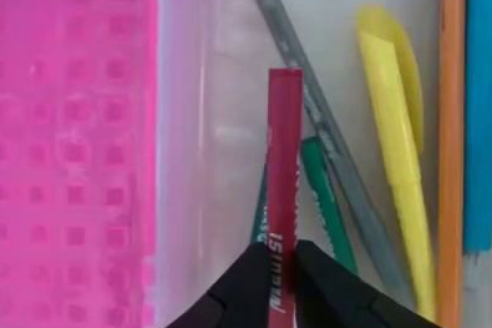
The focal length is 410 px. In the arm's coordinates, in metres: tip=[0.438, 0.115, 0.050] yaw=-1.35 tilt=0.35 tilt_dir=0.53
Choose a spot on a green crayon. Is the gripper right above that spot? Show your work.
Green crayon: at (325, 207)
Going straight down, the gripper lands at: (287, 239)
Offset right in the image ≈ 0.014 m
Offset up in the image ≈ 0.013 m
Image right, in the arm's axes = (cos(yaw), sin(yaw)) = (cos(-1.35), sin(-1.35)) = (0.219, -0.976)
Image up, in the arm's axes = (-sin(yaw), cos(yaw)) = (0.976, 0.219)
Move = offset right × image right + offset up × image up = 0.014 × (0.219, -0.976) + 0.013 × (0.976, 0.219) = (0.016, -0.011) m
Target = tip + move = (0.438, 0.115) + (0.016, -0.011) = (0.454, 0.104) m
Distance to move = √(0.016² + (-0.011)²) = 0.019 m
Lined up (within 0.02 m)? 0.019 < 0.02, so yes
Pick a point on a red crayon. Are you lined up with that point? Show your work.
Red crayon: at (280, 213)
Going straight down, the gripper lands at: (287, 239)
Offset right in the image ≈ -0.001 m
Offset up in the image ≈ 0.015 m
Image right, in the arm's axes = (cos(yaw), sin(yaw)) = (cos(-1.35), sin(-1.35)) = (0.219, -0.976)
Image up, in the arm's axes = (-sin(yaw), cos(yaw)) = (0.976, 0.219)
Move = offset right × image right + offset up × image up = -0.001 × (0.219, -0.976) + 0.015 × (0.976, 0.219) = (0.014, 0.004) m
Target = tip + move = (0.438, 0.115) + (0.014, 0.004) = (0.452, 0.119) m
Distance to move = √(0.014² + 0.004²) = 0.015 m
Lined up (within 0.02 m)? 0.015 < 0.02, so yes
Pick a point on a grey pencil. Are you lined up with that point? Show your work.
Grey pencil: at (325, 126)
Going straight down, the gripper lands at: (287, 239)
Offset right in the image ≈ 0.014 m
Offset up in the image ≈ 0.043 m
Image right, in the arm's axes = (cos(yaw), sin(yaw)) = (cos(-1.35), sin(-1.35)) = (0.219, -0.976)
Image up, in the arm's axes = (-sin(yaw), cos(yaw)) = (0.976, 0.219)
Move = offset right × image right + offset up × image up = 0.014 × (0.219, -0.976) + 0.043 × (0.976, 0.219) = (0.045, -0.004) m
Target = tip + move = (0.438, 0.115) + (0.045, -0.004) = (0.483, 0.111) m
Distance to move = √(0.045² + (-0.004)²) = 0.045 m
Lined up (within 0.02 m)? 0.045 ≥ 0.02, so no
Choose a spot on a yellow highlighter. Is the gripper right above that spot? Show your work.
Yellow highlighter: at (397, 201)
Going straight down, the gripper lands at: (287, 239)
Offset right in the image ≈ 0.039 m
Offset up in the image ≈ 0.016 m
Image right, in the arm's axes = (cos(yaw), sin(yaw)) = (cos(-1.35), sin(-1.35)) = (0.219, -0.976)
Image up, in the arm's axes = (-sin(yaw), cos(yaw)) = (0.976, 0.219)
Move = offset right × image right + offset up × image up = 0.039 × (0.219, -0.976) + 0.016 × (0.976, 0.219) = (0.024, -0.035) m
Target = tip + move = (0.438, 0.115) + (0.024, -0.035) = (0.462, 0.080) m
Distance to move = √(0.024² + (-0.035)²) = 0.042 m
Lined up (within 0.02 m)? 0.042 ≥ 0.02, so no
